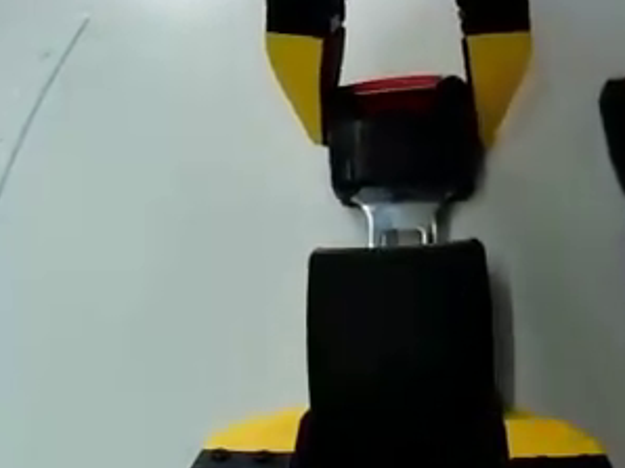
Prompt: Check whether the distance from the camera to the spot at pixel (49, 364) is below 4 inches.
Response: no

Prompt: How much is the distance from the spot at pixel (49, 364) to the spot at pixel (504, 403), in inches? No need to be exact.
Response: 8

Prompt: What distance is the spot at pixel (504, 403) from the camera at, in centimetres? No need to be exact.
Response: 12

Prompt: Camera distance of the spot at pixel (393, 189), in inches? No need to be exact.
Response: 6

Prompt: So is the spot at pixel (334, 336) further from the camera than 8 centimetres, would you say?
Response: yes

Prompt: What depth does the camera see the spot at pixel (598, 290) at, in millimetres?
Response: 119

